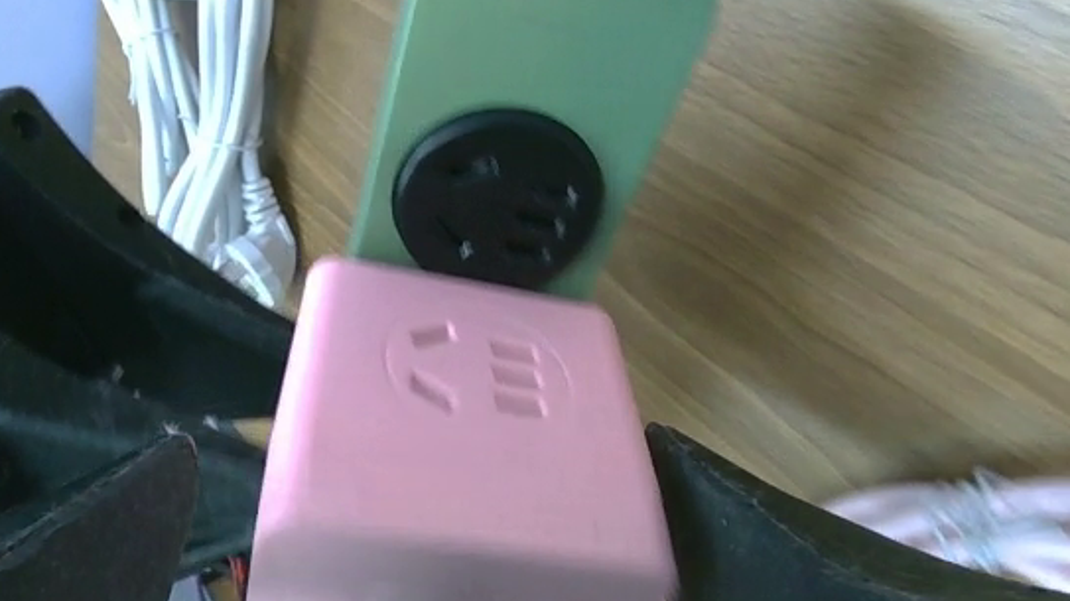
Which item is narrower across in real life, the round black outlet or the small pink charger?
the round black outlet
Work out the camera-relative left/right, up/down and forward/back move that takes the round black outlet at [499, 194] to the spot where the small pink charger at [464, 566] is. Answer in meters.
left: 0.007 m, then down: 0.056 m, then back: 0.031 m
